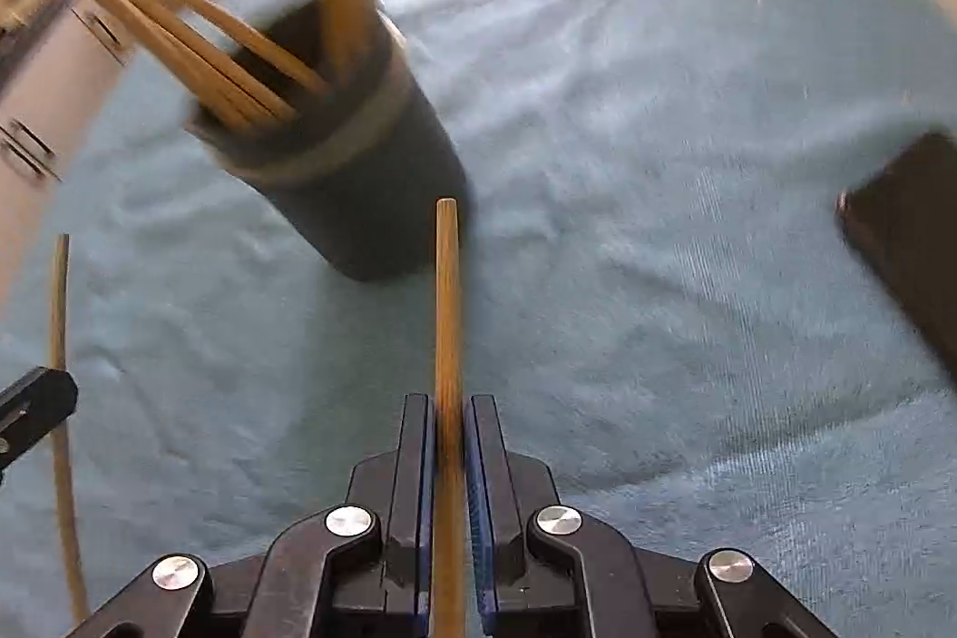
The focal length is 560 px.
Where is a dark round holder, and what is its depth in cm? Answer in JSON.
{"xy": [361, 165], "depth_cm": 18.5}
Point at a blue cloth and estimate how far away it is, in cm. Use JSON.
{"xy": [664, 91], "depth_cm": 23.7}
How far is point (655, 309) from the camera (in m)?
0.188
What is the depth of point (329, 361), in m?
0.230
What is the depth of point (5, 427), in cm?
13.6
